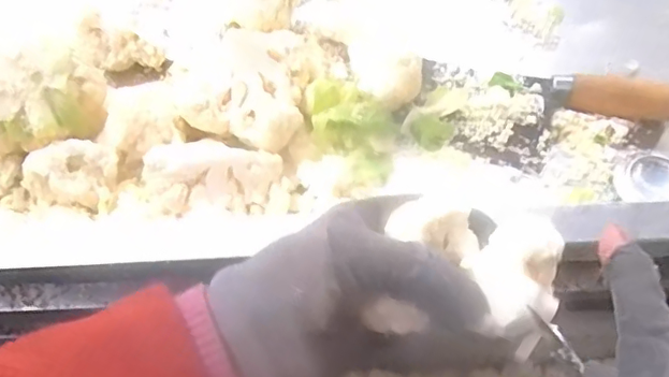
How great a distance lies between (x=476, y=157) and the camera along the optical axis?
19.14 inches

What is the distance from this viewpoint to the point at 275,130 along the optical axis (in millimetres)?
448

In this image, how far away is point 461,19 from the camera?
0.573 m

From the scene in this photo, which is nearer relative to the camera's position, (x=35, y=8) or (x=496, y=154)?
(x=496, y=154)

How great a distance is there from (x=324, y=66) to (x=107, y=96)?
17.8 cm

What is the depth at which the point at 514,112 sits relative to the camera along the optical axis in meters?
0.497

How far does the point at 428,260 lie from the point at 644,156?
0.307 m

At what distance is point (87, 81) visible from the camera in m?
0.464

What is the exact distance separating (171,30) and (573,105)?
1.205 feet

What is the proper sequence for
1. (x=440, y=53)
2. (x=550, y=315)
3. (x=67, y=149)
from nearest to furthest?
(x=550, y=315), (x=67, y=149), (x=440, y=53)

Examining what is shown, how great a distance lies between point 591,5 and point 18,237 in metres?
0.528

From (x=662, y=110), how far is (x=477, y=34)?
0.559ft

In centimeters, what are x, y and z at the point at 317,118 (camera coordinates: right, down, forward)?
(-1.3, -5.3, 46.5)

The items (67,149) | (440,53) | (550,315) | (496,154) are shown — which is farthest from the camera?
(440,53)

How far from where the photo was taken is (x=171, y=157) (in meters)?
0.419

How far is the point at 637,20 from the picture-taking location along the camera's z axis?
56.6 centimetres

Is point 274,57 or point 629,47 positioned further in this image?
point 629,47

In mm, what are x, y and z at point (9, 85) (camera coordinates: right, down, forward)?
(-232, -73, 439)

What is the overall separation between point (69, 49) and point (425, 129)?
0.280 meters

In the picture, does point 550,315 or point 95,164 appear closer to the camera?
point 550,315

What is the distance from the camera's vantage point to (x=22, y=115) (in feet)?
1.446

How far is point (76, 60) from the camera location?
1.521ft

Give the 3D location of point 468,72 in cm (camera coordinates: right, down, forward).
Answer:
(11.5, -9.9, 52.3)
